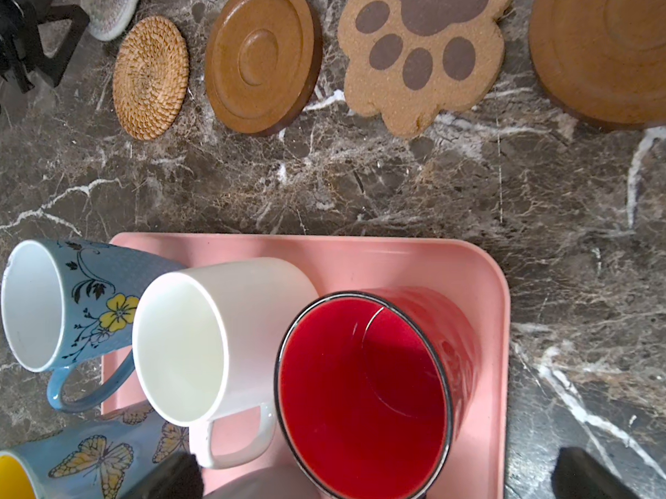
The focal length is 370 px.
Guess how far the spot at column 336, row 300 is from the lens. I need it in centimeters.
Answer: 16.8 cm
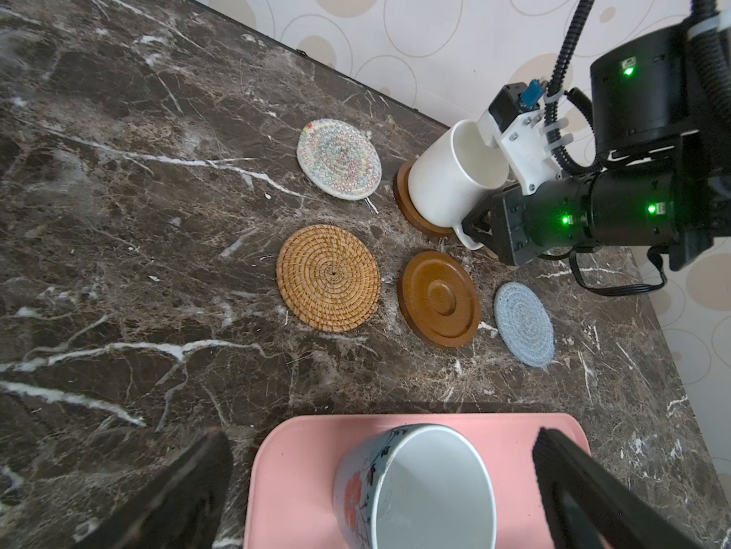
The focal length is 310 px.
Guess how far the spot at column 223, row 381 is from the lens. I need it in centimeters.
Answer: 24.2 cm
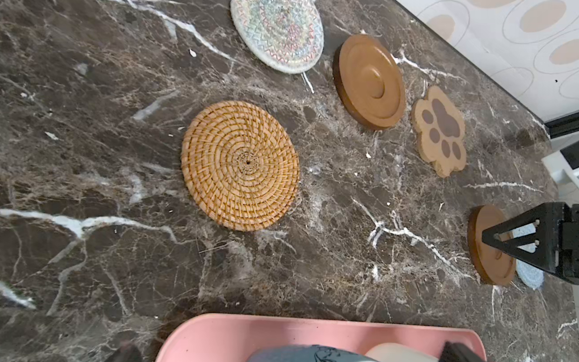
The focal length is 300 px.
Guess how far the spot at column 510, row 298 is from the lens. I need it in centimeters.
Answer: 43.8 cm
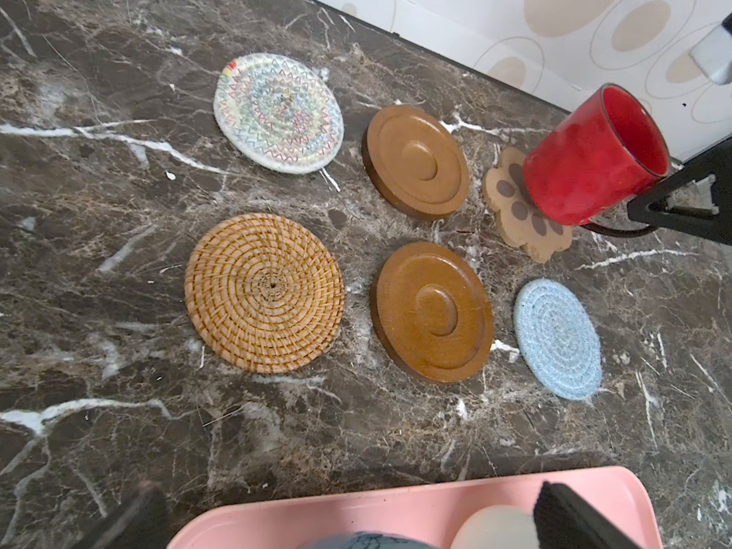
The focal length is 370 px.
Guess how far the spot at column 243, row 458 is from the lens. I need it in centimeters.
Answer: 21.0 cm
